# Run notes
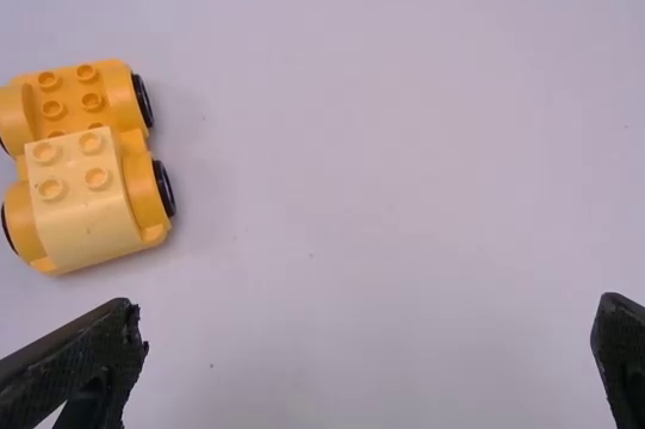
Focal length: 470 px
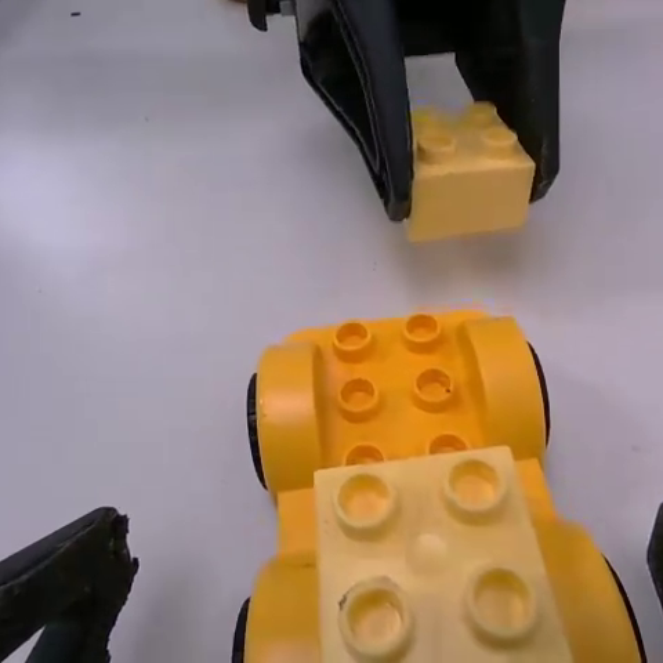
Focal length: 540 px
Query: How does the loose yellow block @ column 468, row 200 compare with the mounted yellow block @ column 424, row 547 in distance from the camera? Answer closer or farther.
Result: farther
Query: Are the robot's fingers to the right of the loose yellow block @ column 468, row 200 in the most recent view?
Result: no
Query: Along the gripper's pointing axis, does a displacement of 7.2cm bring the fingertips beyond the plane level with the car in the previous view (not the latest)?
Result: no
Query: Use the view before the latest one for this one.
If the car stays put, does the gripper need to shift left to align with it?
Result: yes
